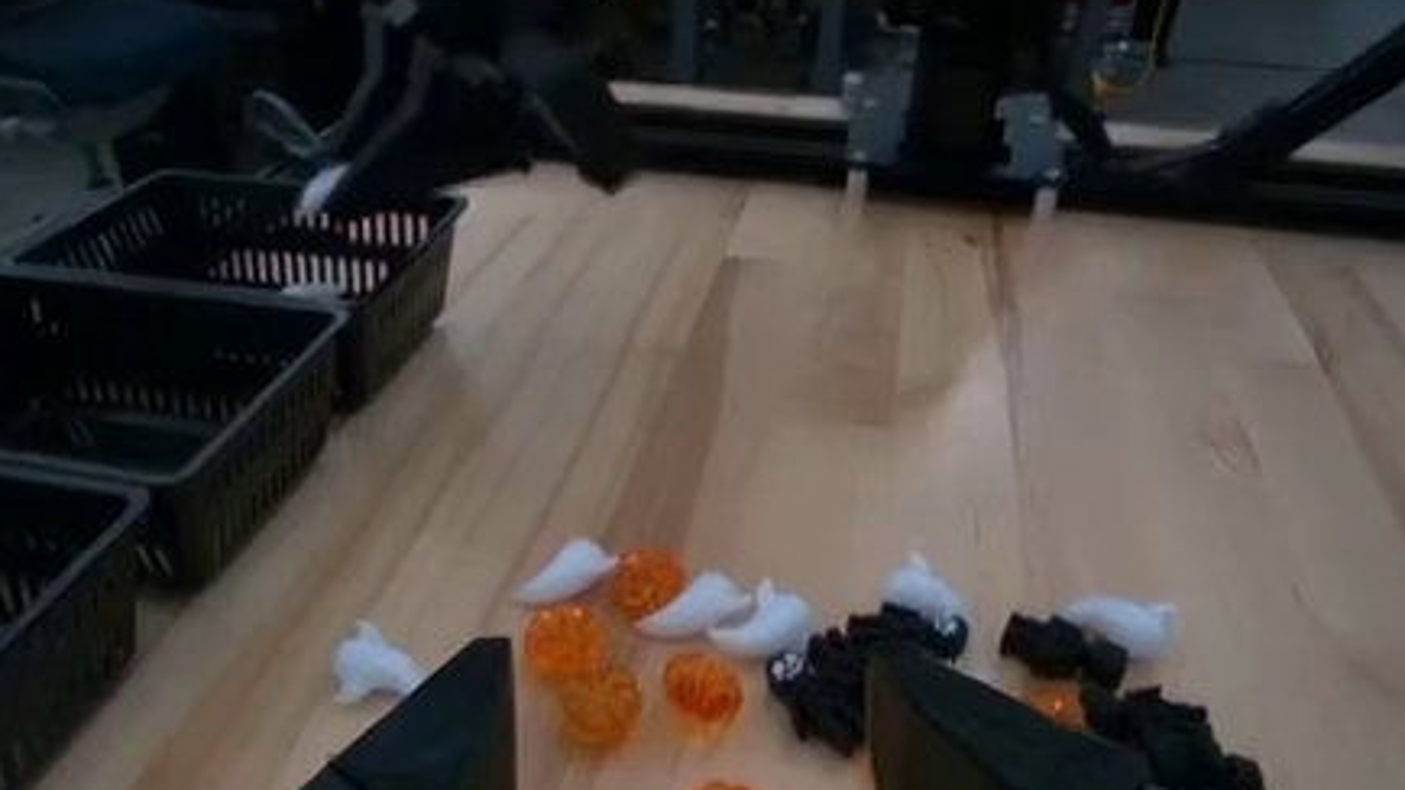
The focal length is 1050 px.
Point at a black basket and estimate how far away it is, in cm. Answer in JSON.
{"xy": [147, 386], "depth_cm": 40.4}
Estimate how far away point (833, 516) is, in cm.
36.0
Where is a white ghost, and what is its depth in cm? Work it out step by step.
Location: (710, 603)
Opposite edges: (641, 630), (735, 586)
Apparent size = √((735 − 641)² + (630 − 586)²) = 104 px
Actual size ≈ 3.1 cm
Depth = focal length × actual size / apparent size = 1050 × 3.1 / 104 = 31.3 cm
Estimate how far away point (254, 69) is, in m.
2.448
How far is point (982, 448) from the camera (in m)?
0.394
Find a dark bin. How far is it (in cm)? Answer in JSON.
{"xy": [212, 234], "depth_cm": 48.4}
